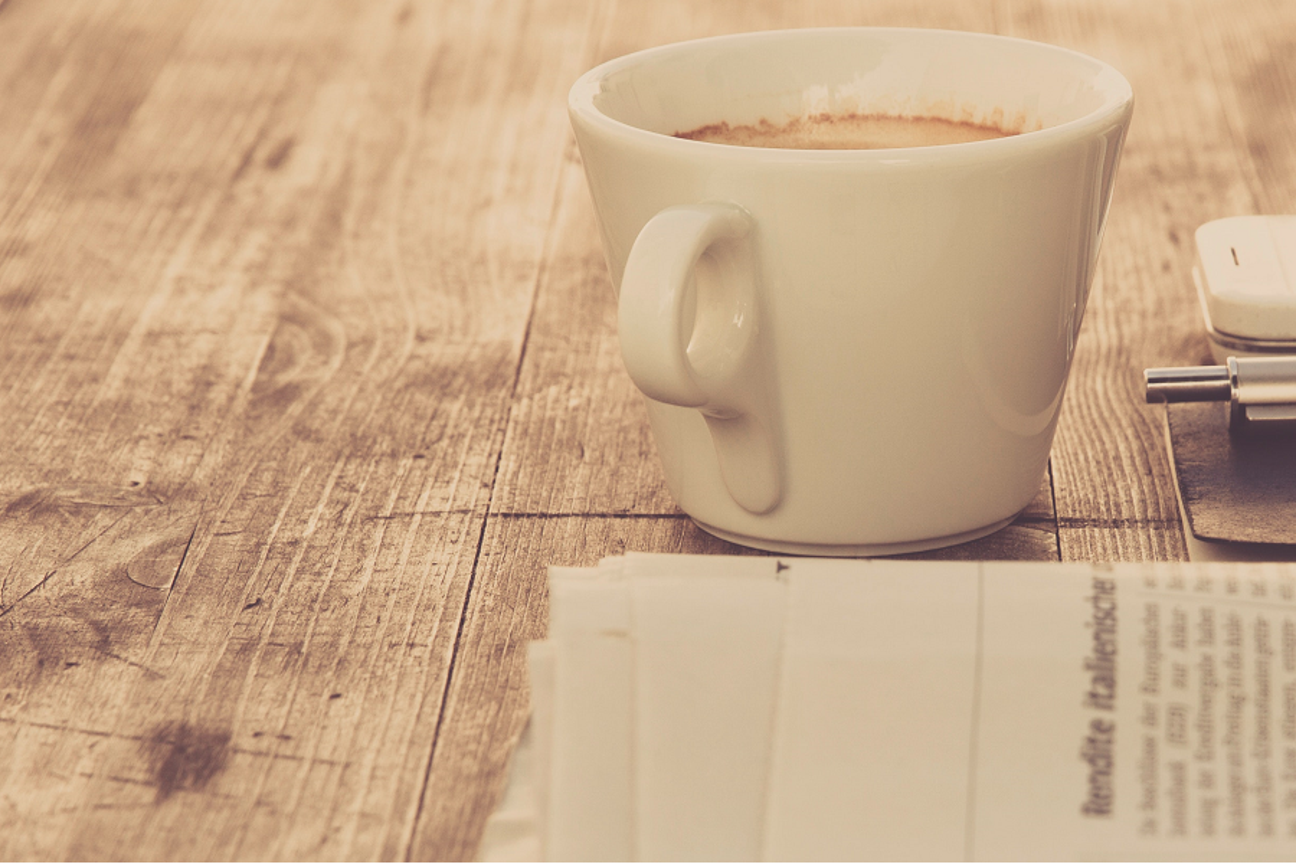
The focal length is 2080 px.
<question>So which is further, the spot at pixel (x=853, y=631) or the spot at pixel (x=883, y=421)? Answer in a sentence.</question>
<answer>The spot at pixel (x=883, y=421), it's more distant.</answer>
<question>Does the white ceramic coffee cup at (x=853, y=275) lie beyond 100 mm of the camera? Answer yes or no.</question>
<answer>Yes</answer>
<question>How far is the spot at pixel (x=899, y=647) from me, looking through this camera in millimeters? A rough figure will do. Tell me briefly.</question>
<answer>Looks like 239 mm.</answer>
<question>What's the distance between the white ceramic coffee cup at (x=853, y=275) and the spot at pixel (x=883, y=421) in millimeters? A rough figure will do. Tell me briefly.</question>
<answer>roughly 24 mm</answer>
